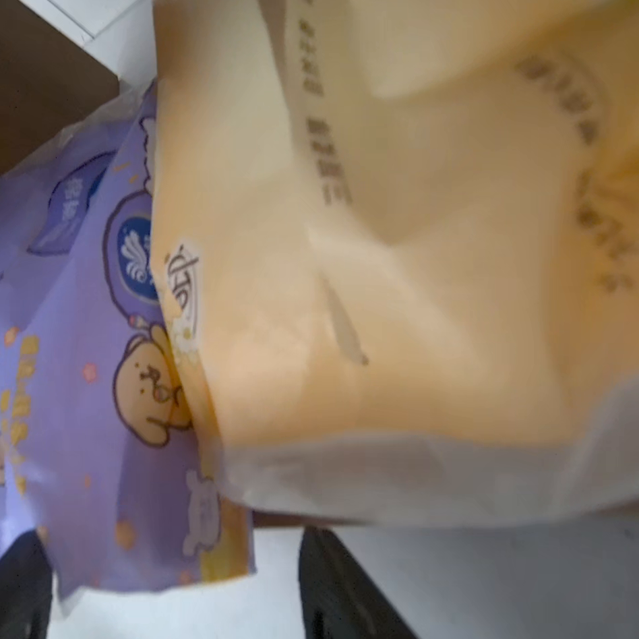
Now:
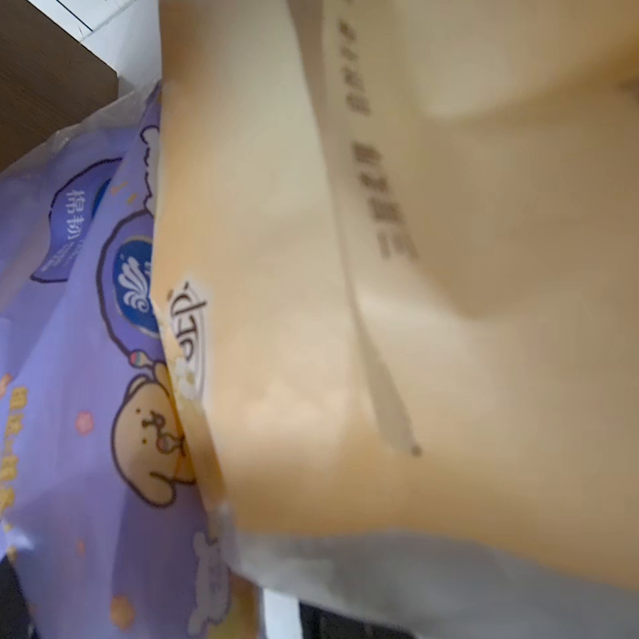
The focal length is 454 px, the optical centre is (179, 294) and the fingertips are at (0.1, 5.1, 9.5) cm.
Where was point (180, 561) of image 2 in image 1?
[174, 494]
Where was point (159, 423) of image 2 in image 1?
[155, 376]
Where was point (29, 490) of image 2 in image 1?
[45, 432]
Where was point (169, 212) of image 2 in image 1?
[165, 189]
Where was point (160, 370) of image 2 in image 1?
[156, 331]
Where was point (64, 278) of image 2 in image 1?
[65, 250]
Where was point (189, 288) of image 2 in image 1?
[184, 249]
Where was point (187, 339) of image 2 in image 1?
[182, 291]
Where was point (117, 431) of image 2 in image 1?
[118, 382]
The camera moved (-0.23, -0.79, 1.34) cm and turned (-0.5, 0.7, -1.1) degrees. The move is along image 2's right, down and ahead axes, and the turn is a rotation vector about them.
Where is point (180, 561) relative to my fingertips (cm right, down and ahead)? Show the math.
In image 1: (174, 494)
Lens distortion: small
Without the rotation = (174, 494) rotated by (0.5, -0.7, 1.1) degrees = (165, 489)
Parallax in y = 489 - 561 = -72 px
Pixels from centre = 489 - 294 = 195 px
Depth = (focal length * move down - pixels from centre * move ahead) / parallax = (454 * (-0.79) - 195 * 1.34) / (-72) = (-358.66 - 261.3) / (-72) = -619.96 / (-72) = 8.6 cm
Right of the camera ~ 0.0 cm
Down from the camera ~ 4.7 cm
Offset = (right, down, depth) - fingertips = (0.0, 4.7, 8.6) - (0.1, 5.1, 9.5) = (-0.1, -0.4, -0.9) cm
Would the fingertips close on that exact spot? yes
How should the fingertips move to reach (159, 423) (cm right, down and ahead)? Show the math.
In image 1: (155, 376)
Lens distortion: small
Without the rotation = (155, 376) rotated by (0.5, -0.7, 1.1) degrees = (148, 371)
Parallax in y = 371 - 423 = -52 px
Pixels from centre = 371 - 294 = 77 px
Depth = (focal length * move down - pixels from centre * move ahead) / parallax = (454 * (-0.79) - 77 * 1.34) / (-52) = (-358.66 - 103.18) / (-52) = -461.84 / (-52) = 8.9 cm
Right of the camera = (x - centre x) * depth / focal length = (159 - 179) * 8.9 / 454 = -0.4 cm
Down from the camera = (y - centre y) * depth / focal length = (423 - 294) * 8.9 / 454 = 2.5 cm
Offset = (right, down, depth) - fingertips = (-0.4, 2.5, 8.9) - (0.1, 5.1, 9.5) = (-0.5, -2.6, -0.6) cm
Would the fingertips close on that exact spot? no
